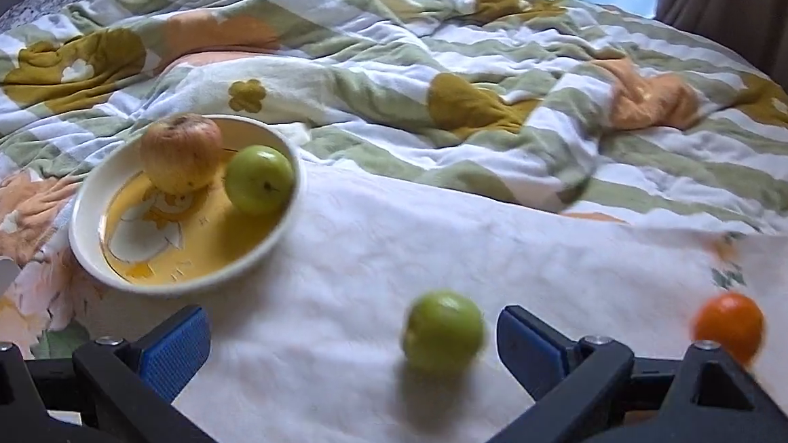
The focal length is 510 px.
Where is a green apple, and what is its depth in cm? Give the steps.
Location: (258, 181)
Endpoints: (224, 180), (294, 180)
Size in pixels = 294 - 224 = 70 px
Physical size ≈ 5.3 cm
Distance = focal length * physical size / size in pixels = 510 * 5.3 / 70 = 38.6 cm
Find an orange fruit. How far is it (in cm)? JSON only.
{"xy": [729, 319], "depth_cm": 25.5}
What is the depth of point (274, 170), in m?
0.371
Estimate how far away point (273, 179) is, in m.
0.370
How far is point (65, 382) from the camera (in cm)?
8.0
